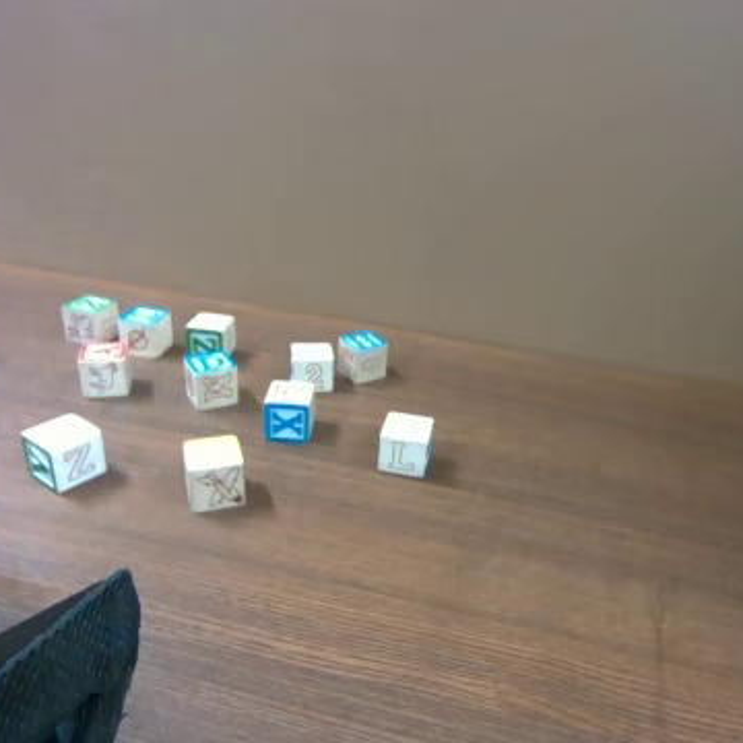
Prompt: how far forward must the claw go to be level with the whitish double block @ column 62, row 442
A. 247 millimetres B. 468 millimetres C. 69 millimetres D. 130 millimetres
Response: A. 247 millimetres

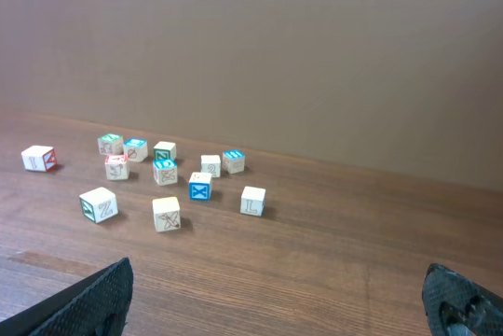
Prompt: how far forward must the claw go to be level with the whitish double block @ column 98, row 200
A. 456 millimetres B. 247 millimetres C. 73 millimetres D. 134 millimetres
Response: B. 247 millimetres

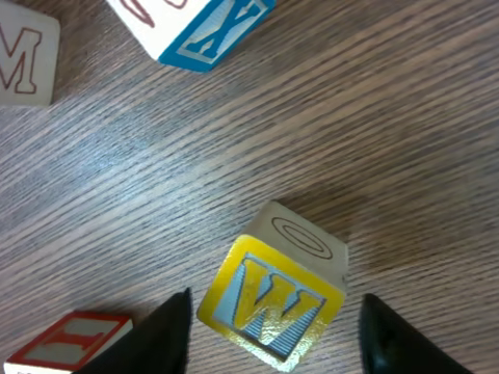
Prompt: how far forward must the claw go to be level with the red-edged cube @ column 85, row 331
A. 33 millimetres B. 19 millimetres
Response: B. 19 millimetres

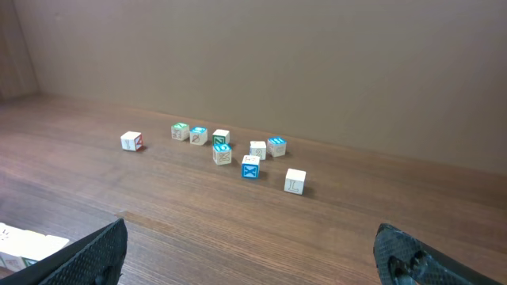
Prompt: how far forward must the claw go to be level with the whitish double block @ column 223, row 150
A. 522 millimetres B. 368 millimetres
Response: B. 368 millimetres

